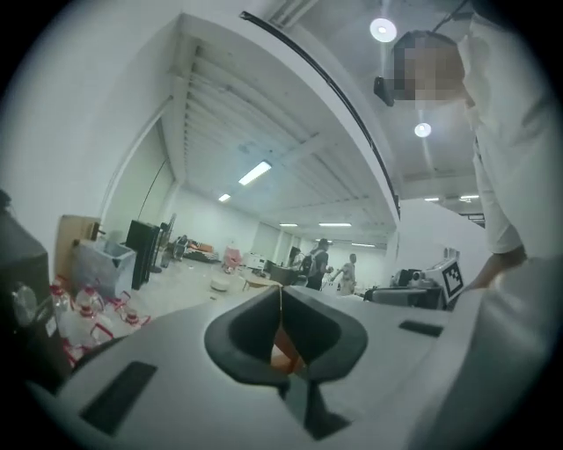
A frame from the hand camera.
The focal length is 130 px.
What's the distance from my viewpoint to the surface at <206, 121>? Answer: Around 1.78m
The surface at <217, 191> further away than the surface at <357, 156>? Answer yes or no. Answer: Yes
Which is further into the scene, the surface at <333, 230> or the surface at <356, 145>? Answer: The surface at <333, 230>
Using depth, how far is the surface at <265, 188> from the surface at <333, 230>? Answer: Around 3.89m
